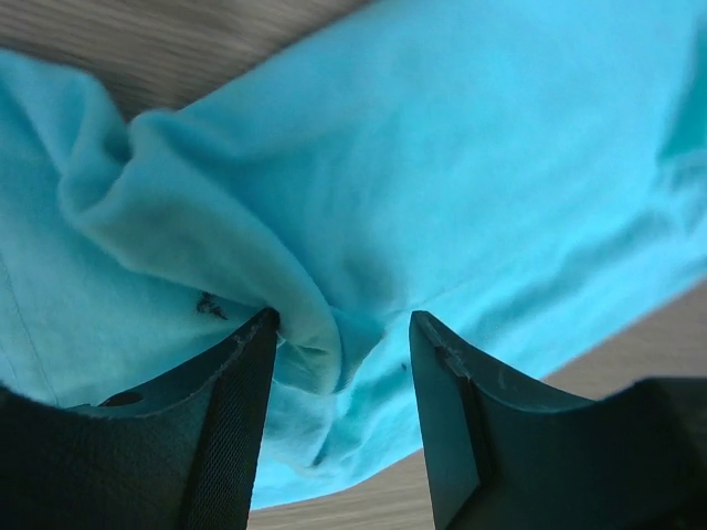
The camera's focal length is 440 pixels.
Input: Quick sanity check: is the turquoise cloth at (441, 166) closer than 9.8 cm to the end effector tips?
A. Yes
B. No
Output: A
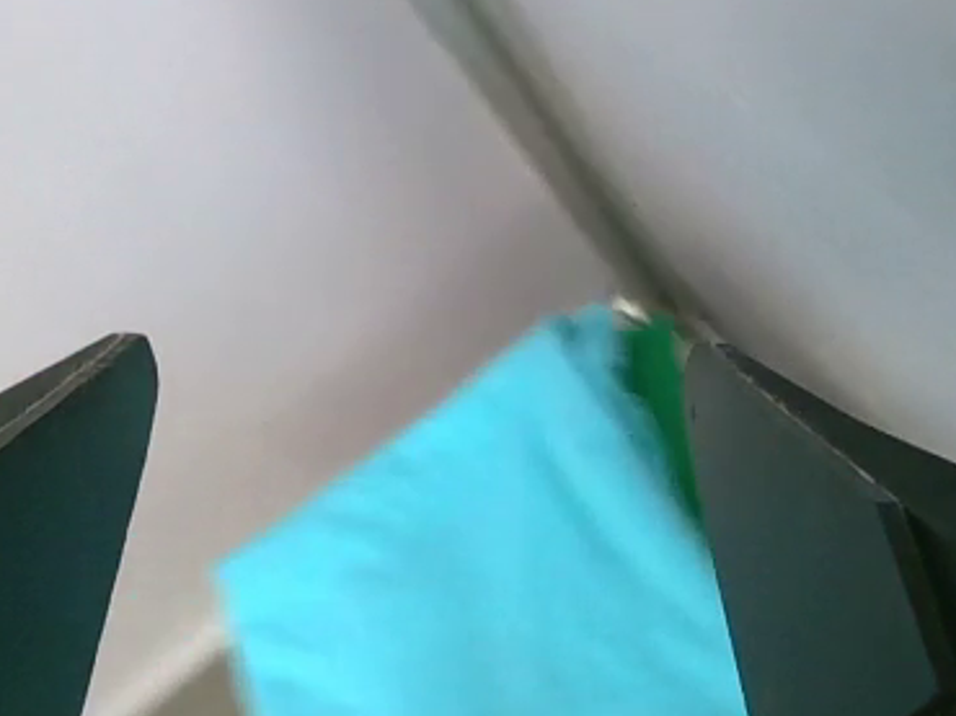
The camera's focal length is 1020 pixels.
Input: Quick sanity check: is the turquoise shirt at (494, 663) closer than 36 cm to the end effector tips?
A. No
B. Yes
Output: B
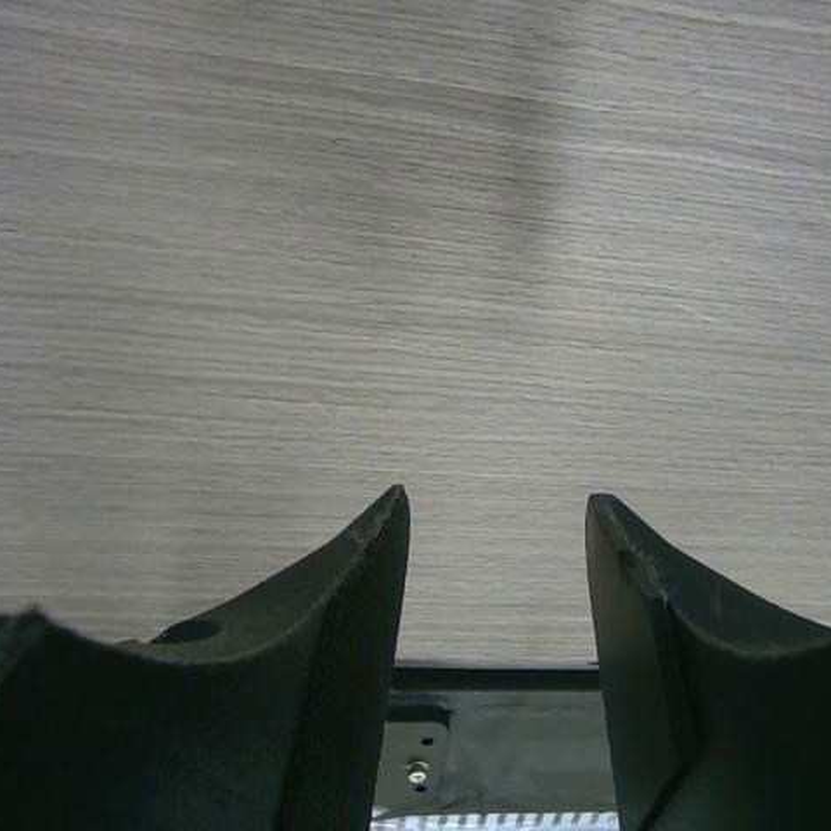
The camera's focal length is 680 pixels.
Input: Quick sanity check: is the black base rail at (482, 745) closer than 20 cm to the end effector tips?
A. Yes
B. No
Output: B
